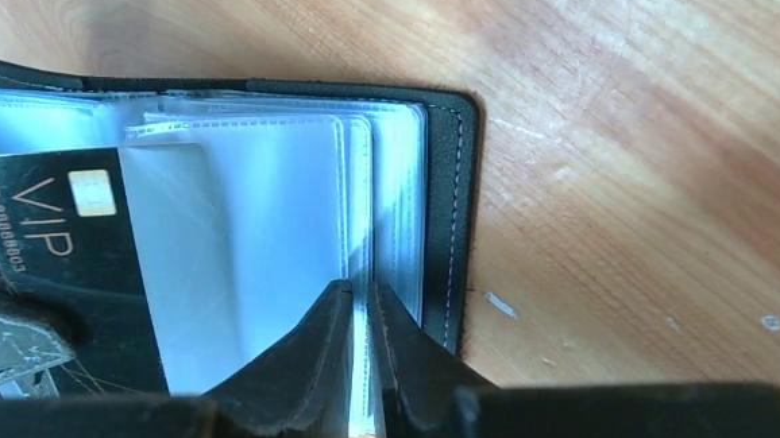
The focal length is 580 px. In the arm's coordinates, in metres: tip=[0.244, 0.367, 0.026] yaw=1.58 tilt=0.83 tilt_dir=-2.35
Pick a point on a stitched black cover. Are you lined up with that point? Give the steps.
Stitched black cover: at (451, 107)
Spot straight below the gripper: (377, 276)
Gap right in the image ≈ 0.023 m
Gap up in the image ≈ 0.049 m
Image right, in the arm's axes = (cos(yaw), sin(yaw)) = (cos(1.58), sin(1.58)) = (-0.009, 1.000)
Image up, in the arm's axes = (-sin(yaw), cos(yaw)) = (-1.000, -0.009)
Move = gap right × image right + gap up × image up = 0.023 × (-0.009, 1.000) + 0.049 × (-1.000, -0.009) = (-0.049, 0.023) m
Target = tip + move = (0.244, 0.367) + (-0.049, 0.023) = (0.195, 0.390) m
Length of the move = √((-0.049)² + 0.023²) = 0.054 m
Lined up (within 0.02 m)? 0.054 ≥ 0.02, so no
